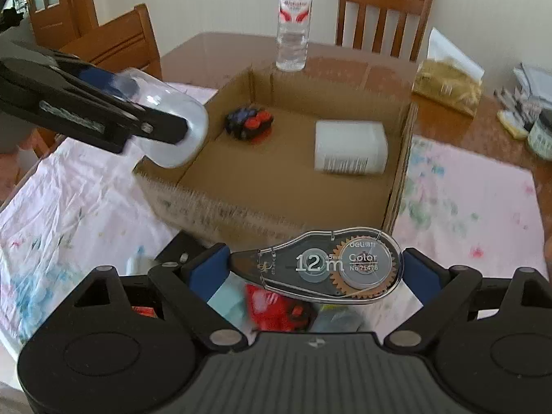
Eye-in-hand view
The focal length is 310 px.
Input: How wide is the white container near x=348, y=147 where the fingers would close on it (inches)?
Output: My estimate is 3.2 in.
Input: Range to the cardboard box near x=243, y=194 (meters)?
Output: Around 0.335 m.
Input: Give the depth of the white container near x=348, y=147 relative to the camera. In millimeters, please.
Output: I'd say 342 mm.
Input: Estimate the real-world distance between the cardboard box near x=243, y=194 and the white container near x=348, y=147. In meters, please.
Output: I'd say 0.129 m.
